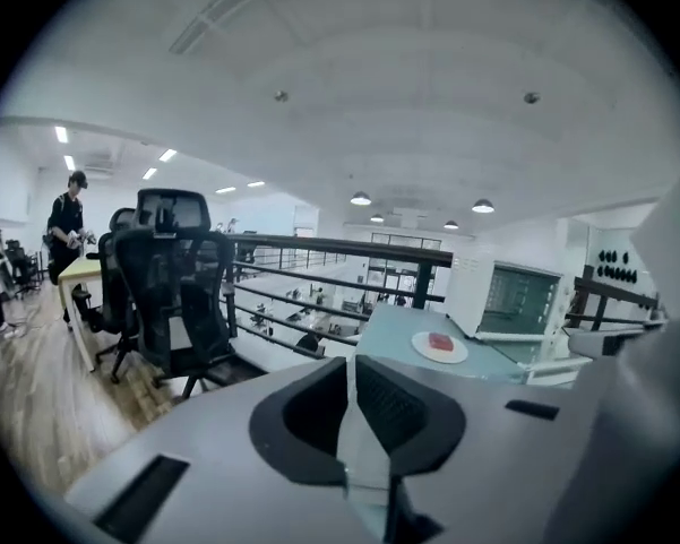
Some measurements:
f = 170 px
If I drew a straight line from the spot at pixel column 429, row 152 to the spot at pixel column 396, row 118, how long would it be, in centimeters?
About 111.3 centimeters.
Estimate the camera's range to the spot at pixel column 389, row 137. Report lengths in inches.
Maybe 111.0 inches.
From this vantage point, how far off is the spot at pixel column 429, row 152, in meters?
Roughly 2.930 meters.
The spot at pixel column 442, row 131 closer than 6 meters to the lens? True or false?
true
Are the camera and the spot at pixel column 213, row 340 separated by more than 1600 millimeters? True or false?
false
